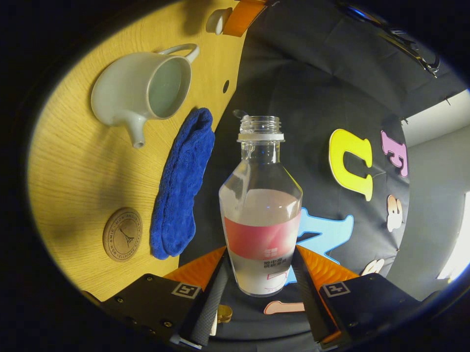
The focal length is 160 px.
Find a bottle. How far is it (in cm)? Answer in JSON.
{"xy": [260, 194], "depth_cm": 8.7}
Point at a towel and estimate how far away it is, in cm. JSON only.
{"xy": [173, 225], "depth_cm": 25.5}
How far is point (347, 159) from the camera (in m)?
0.631
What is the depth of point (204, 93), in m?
0.308
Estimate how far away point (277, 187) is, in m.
0.090
